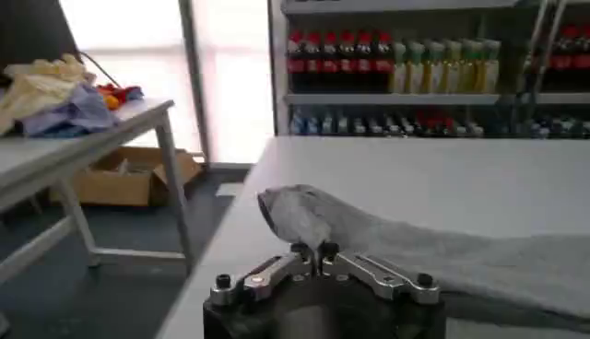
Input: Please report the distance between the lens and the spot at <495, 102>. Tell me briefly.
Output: Close to 124 centimeters.
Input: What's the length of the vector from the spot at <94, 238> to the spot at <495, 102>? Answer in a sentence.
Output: I'd say 198 centimeters.
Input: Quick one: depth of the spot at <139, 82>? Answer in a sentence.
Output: The depth is 206 centimeters.
